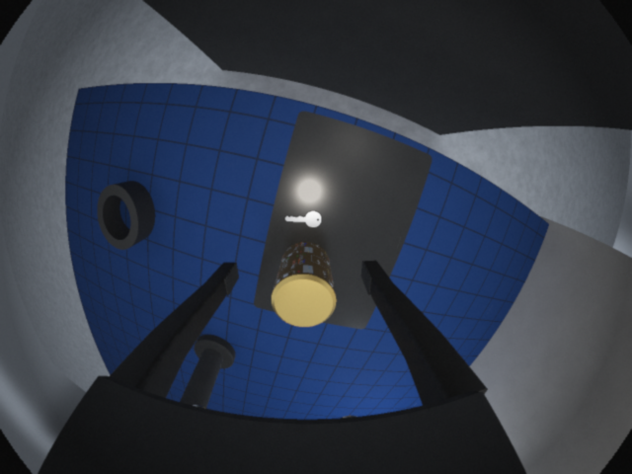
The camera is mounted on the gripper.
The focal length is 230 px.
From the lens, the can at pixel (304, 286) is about 24.2 cm away.
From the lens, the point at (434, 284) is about 37.5 cm away.
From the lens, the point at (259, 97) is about 27.4 cm away.
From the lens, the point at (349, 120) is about 28.9 cm away.
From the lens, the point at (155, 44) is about 75.4 cm away.
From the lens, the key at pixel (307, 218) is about 32.9 cm away.
